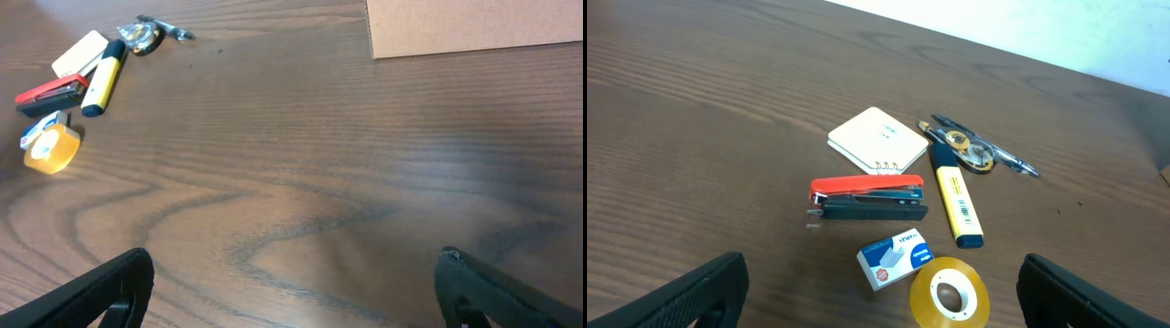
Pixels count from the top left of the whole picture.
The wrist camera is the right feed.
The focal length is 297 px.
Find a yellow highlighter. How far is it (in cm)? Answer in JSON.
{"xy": [955, 204], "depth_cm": 26.9}
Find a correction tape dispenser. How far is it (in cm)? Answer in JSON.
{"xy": [968, 151], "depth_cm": 32.9}
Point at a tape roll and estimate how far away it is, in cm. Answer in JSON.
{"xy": [949, 293], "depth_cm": 21.8}
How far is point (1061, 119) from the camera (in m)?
0.45
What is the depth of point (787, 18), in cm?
46.1
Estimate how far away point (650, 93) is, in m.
0.29
